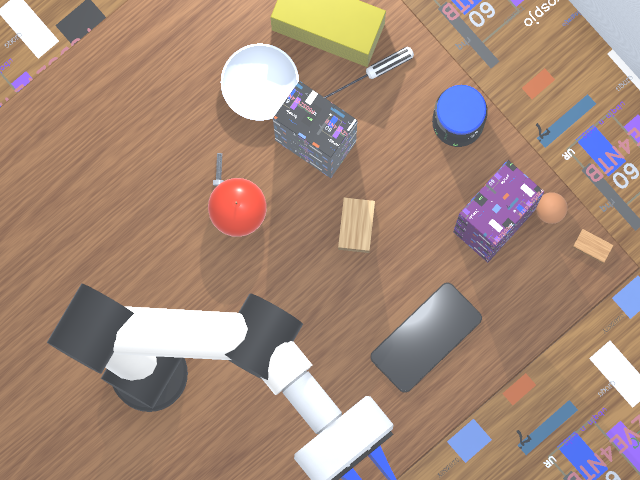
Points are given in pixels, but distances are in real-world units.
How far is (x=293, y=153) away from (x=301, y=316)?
0.226m

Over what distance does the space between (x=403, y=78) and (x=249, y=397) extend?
1.607 feet

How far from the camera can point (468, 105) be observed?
3.723 m

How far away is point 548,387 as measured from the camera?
4.483 meters

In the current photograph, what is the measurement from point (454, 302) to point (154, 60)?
1.751 feet

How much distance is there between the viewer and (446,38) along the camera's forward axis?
4.561 metres

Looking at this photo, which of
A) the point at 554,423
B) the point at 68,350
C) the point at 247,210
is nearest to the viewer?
the point at 68,350

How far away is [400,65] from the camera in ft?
12.577

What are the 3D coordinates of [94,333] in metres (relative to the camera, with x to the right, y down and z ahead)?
(-0.281, 0.116, 3.449)

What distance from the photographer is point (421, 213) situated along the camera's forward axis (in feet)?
12.486

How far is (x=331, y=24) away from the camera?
3.753 metres

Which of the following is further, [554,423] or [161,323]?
[554,423]

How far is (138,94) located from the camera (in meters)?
3.829

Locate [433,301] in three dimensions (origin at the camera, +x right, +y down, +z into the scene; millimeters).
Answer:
(155, 84, 3781)

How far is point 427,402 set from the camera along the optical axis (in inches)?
148.45

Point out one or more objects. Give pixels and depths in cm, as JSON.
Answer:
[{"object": "bowl", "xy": [258, 81], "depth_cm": 382.7}, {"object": "box", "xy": [498, 211], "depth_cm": 362.6}]

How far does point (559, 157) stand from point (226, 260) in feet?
3.004

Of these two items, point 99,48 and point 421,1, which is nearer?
point 99,48
